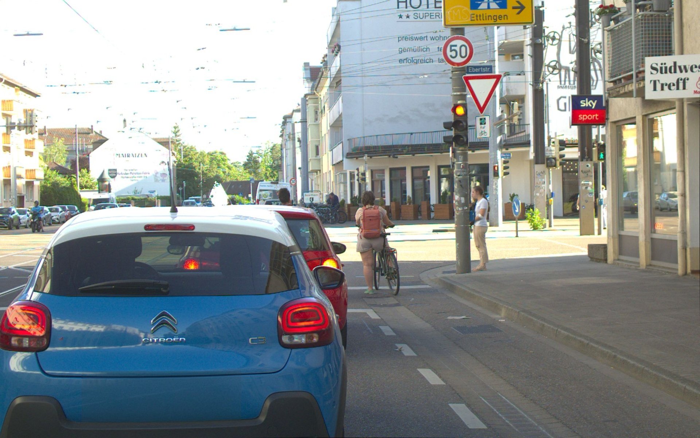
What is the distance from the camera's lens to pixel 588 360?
11.6 metres

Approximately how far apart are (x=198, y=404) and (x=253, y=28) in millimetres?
62158

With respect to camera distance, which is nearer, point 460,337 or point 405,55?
point 460,337

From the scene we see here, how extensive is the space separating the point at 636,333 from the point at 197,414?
800cm

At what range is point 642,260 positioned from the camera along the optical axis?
22.3 m

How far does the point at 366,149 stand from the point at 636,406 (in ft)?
213

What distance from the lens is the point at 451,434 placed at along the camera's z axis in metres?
8.29

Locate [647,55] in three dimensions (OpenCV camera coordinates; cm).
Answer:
(462, -243, 1922)

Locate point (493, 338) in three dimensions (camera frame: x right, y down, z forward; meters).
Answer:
(1.59, 1.34, 13.65)

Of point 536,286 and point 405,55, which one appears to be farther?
point 405,55

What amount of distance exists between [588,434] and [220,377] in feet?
11.4

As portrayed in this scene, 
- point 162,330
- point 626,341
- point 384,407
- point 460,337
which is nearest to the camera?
point 162,330

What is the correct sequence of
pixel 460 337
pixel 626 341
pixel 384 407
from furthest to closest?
pixel 460 337, pixel 626 341, pixel 384 407

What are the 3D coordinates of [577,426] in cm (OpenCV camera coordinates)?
(154, 141, 837)

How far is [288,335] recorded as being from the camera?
18.6 feet

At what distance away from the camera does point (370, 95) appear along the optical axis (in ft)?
243

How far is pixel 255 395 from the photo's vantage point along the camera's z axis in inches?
218

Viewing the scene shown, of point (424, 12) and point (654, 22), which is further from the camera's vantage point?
point (424, 12)

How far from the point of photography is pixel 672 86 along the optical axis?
17.7 metres

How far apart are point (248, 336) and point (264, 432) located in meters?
0.43

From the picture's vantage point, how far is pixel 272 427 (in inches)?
218

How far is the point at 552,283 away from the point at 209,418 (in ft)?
47.2

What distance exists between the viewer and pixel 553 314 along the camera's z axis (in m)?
14.7
